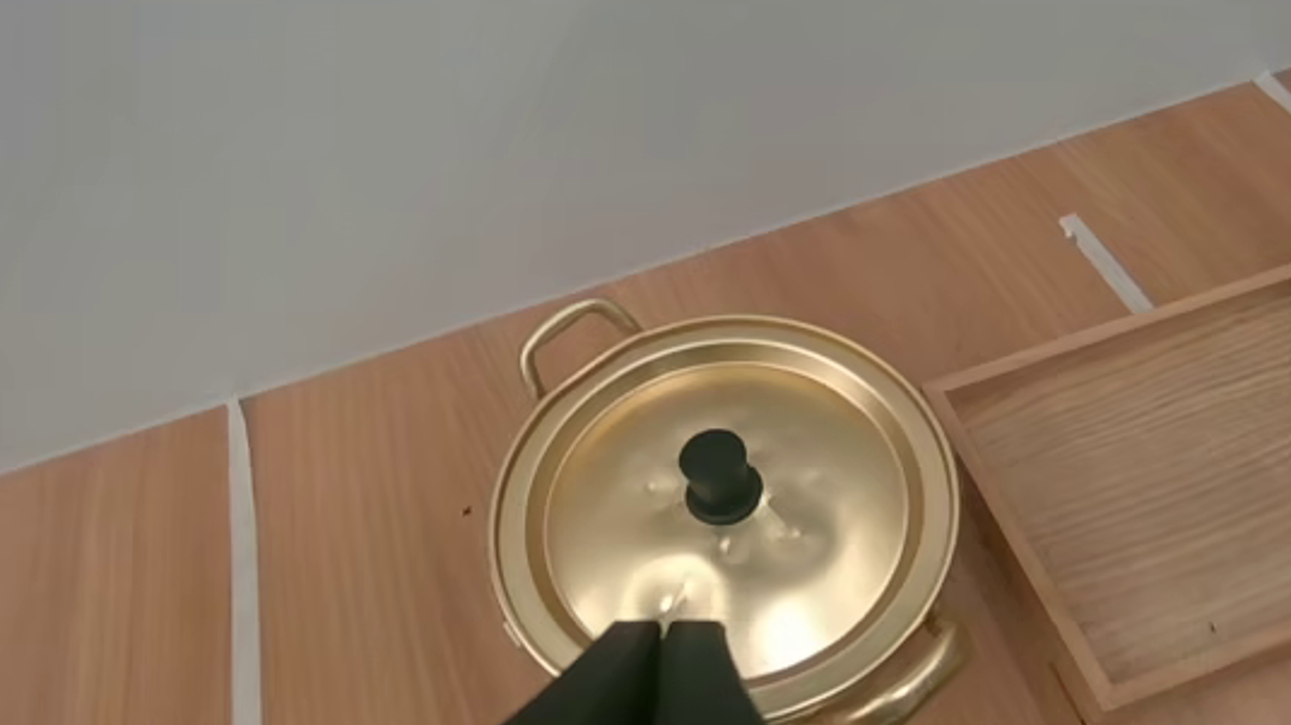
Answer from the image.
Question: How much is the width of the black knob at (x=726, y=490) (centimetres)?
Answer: My estimate is 2.3 cm.

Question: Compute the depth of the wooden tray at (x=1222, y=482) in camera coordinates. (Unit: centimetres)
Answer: It's roughly 39.6 cm from the lens.

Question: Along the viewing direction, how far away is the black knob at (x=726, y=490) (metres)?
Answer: About 0.319 m.

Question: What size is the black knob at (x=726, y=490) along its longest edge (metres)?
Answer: Approximately 0.033 m.

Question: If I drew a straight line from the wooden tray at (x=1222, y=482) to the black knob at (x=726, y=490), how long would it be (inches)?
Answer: About 8.7 in, straight-line.

